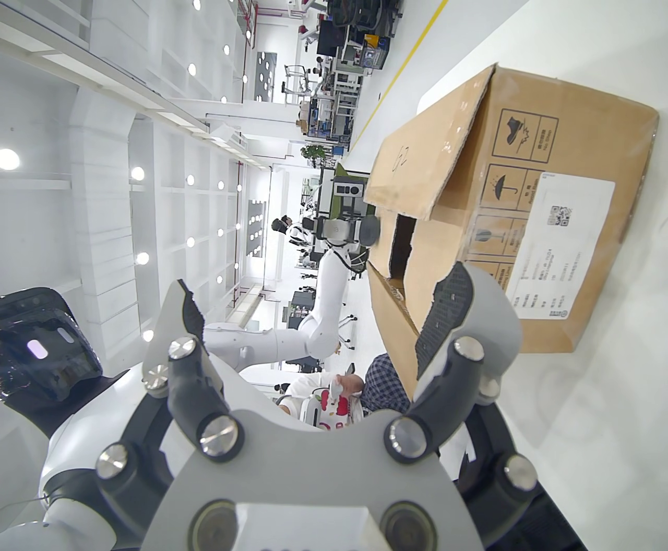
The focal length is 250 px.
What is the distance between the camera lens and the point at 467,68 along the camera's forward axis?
1.557ft

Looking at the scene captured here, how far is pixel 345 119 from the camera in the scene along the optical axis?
5.517m

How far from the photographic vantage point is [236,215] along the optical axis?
279.50 inches

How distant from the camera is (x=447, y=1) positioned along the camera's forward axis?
1.783 meters

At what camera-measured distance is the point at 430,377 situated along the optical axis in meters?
0.076

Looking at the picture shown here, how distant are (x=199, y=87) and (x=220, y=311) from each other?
5179 mm

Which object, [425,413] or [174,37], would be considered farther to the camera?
[174,37]

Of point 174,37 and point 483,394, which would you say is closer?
point 483,394

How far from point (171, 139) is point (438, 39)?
16.218ft

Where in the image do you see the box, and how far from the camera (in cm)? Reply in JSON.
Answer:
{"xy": [522, 210], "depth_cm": 19.2}

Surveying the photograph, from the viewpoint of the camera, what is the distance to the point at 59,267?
10.748 ft

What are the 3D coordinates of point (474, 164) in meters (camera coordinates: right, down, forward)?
(0.117, -0.080, 0.186)

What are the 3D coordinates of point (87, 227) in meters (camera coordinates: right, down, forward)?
(-3.399, -0.575, 3.469)

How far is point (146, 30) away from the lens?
3.430m

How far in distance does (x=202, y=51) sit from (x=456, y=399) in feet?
22.851

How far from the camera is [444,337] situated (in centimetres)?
8.3

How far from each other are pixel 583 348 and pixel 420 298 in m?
0.170

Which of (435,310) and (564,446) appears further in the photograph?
(564,446)
